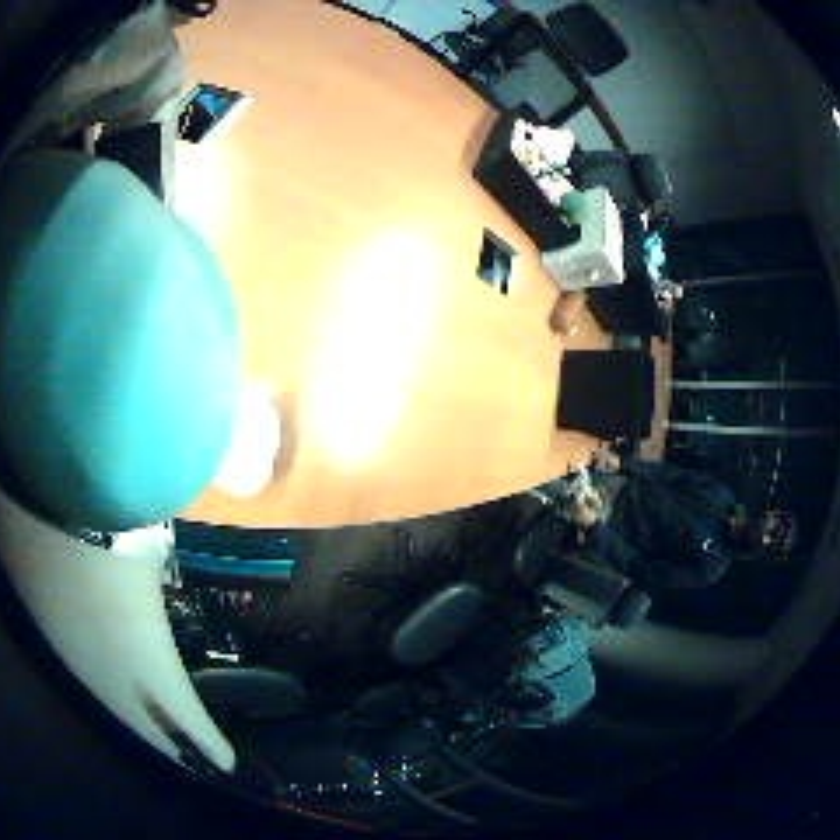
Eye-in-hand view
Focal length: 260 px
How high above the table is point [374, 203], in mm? Its height is 0 mm.
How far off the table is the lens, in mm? It's 443 mm up.
